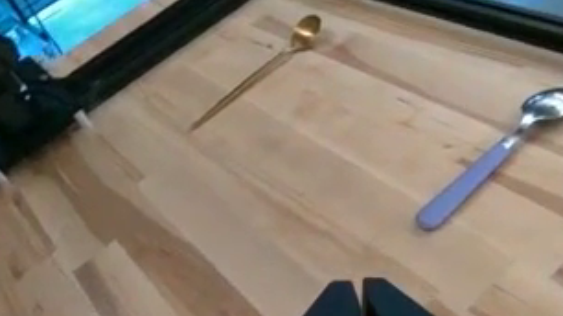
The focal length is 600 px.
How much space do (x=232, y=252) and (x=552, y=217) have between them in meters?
0.226

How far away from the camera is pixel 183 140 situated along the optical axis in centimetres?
58.4

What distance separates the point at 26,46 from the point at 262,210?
2.972m

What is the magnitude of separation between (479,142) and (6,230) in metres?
0.439

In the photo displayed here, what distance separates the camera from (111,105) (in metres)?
0.684

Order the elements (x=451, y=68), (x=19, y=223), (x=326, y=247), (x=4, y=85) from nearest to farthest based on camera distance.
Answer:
1. (x=326, y=247)
2. (x=451, y=68)
3. (x=19, y=223)
4. (x=4, y=85)

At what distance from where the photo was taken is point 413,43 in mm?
568

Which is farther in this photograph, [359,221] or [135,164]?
[135,164]

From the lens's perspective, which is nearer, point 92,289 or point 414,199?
point 414,199

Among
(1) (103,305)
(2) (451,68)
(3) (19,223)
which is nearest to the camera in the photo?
(1) (103,305)

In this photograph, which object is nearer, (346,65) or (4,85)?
(346,65)

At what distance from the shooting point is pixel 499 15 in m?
0.529

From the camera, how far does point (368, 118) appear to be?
51.1 centimetres

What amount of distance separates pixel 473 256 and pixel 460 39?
246mm

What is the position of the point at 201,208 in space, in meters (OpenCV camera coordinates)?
(-0.066, 0.043, 0.501)

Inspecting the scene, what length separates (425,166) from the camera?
0.445m

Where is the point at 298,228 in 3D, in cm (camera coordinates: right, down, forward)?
(1.3, 5.3, 44.5)

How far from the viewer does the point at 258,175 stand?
0.506 metres

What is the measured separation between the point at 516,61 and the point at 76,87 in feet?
1.577

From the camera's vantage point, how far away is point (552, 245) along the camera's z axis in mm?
359

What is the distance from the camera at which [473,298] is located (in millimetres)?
352

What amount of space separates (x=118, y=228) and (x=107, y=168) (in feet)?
0.320

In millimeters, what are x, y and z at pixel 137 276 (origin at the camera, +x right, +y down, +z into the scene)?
(-113, 94, 468)
